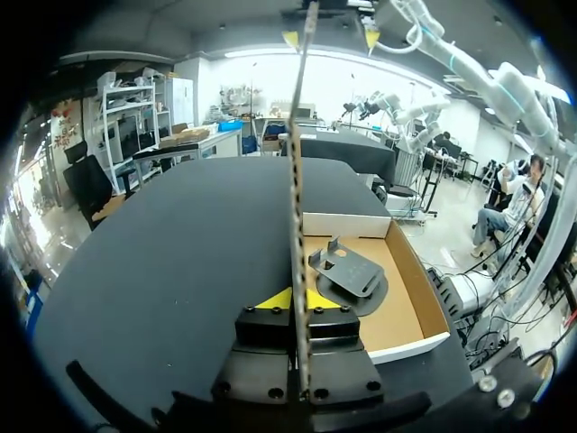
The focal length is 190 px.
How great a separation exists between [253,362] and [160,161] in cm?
356.3

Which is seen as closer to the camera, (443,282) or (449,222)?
(443,282)

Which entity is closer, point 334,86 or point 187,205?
point 187,205

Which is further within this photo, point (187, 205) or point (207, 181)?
point (207, 181)

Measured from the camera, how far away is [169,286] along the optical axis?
19.6 cm

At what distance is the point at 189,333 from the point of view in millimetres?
151

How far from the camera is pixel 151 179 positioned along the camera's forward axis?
8.246 ft

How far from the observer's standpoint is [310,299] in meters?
0.091

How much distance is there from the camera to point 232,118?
380.8 cm

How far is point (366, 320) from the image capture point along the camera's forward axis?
17.8cm

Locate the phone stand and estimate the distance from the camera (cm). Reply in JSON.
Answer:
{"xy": [347, 271], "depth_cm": 22.1}

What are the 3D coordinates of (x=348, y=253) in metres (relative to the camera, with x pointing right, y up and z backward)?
(0.070, -0.041, -0.249)

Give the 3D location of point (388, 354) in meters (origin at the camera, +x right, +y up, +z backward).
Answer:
(0.080, -0.116, -0.122)

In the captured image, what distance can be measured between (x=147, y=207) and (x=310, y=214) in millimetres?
393

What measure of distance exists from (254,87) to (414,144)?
3.928m

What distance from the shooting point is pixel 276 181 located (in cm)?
48.1

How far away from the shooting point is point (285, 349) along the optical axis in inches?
2.57

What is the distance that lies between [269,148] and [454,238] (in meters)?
3.830

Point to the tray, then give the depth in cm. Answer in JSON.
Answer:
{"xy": [347, 225], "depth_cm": 29.1}
